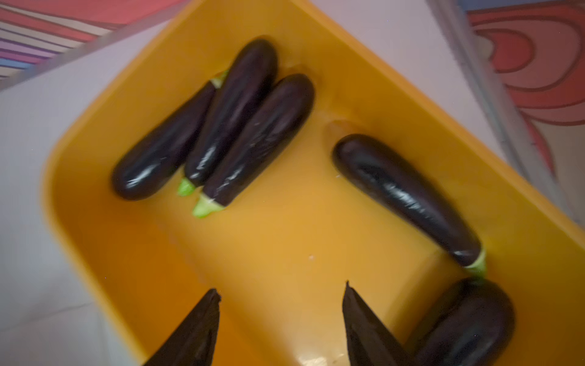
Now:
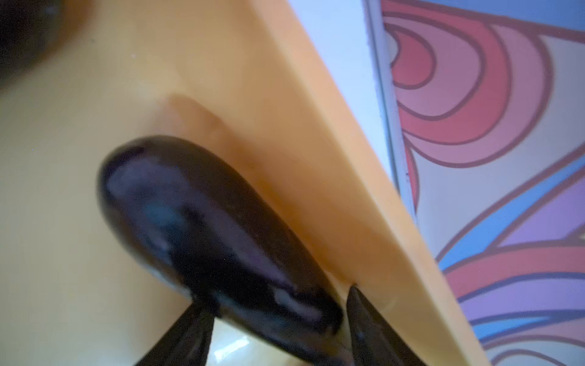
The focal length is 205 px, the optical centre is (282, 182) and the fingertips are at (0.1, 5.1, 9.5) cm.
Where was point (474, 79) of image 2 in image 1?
[577, 48]
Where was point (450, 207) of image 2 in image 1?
out of view
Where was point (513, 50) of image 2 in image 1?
out of view
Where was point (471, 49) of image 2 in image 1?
[568, 28]
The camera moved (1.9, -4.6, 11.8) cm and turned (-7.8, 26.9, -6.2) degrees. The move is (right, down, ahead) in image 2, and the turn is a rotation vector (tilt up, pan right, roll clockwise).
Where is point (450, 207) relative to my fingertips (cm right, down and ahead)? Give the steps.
Match in image 1: out of view, so can't triangulate
Depth by eye ≈ 20.1 cm
Right of the camera ≈ 16.5 cm
Down from the camera ≈ 2.3 cm
From the fingertips = (right, down, depth) - fingertips = (16.5, 2.3, 20.1) - (0.1, 5.1, 9.5) = (16.4, -2.8, 10.6) cm
Between the fingers? no
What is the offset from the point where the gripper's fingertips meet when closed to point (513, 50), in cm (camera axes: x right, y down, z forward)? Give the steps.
Match in image 1: out of view, so can't triangulate
Depth by eye ≈ 13.7 cm
Right of the camera ≈ 15.5 cm
Down from the camera ≈ -8.2 cm
From the fingertips = (right, down, depth) - fingertips = (15.5, -8.2, 13.7) - (0.1, 5.1, 9.5) = (15.4, -13.3, 4.2) cm
Between the fingers? no
